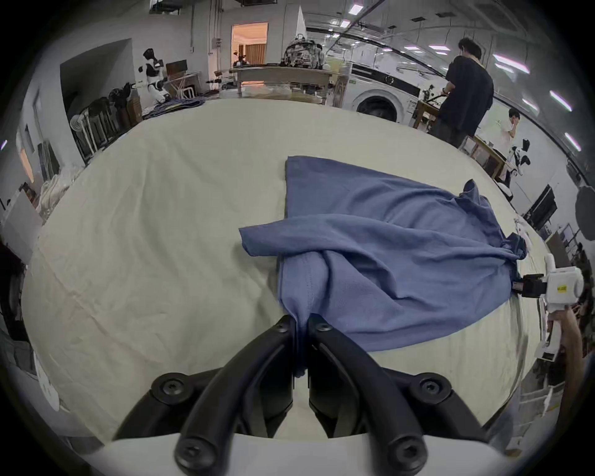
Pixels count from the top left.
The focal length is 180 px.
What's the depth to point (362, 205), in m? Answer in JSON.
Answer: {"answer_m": 0.240}
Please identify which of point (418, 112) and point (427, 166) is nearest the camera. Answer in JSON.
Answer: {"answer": "point (427, 166)"}
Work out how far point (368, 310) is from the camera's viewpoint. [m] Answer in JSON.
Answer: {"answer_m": 0.152}
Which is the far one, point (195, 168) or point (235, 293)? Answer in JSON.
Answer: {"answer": "point (195, 168)"}
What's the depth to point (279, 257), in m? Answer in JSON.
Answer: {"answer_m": 0.180}
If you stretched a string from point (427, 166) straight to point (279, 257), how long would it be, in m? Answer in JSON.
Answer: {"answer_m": 0.537}
